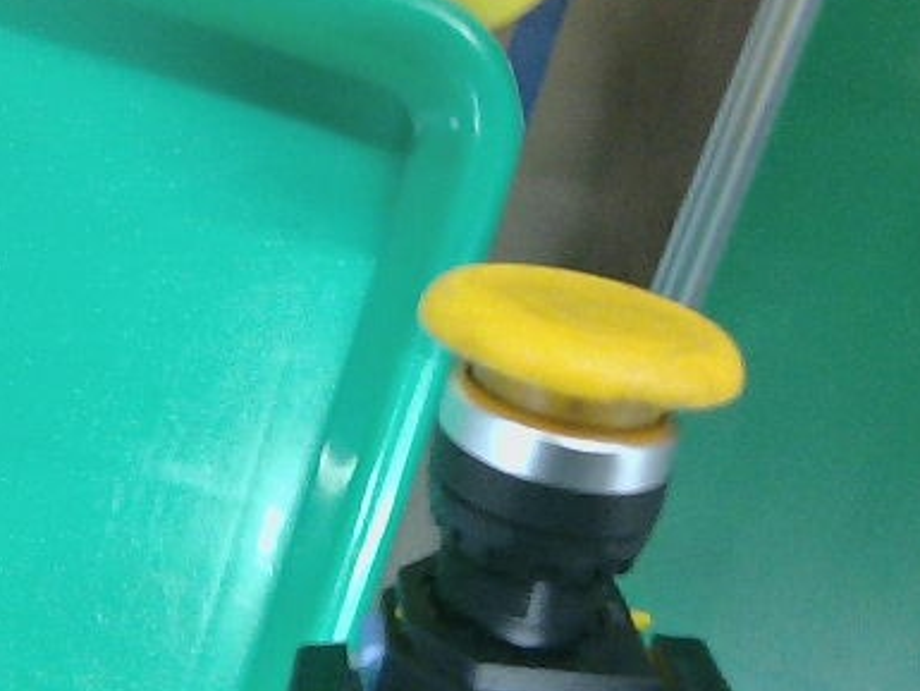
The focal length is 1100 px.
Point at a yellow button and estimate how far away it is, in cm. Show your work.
Position in the image: (584, 338)
Edge pixels: (424, 322), (742, 359)
Span in pixels = √((742 - 424)² + (359 - 322)²) = 320 px
Real span ≈ 4.0 cm
Depth = focal length · real span / span in pixels = 1100 · 4.0 / 320 = 13.8 cm
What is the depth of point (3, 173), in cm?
25.2
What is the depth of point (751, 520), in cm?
20.3
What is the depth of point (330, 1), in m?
0.227
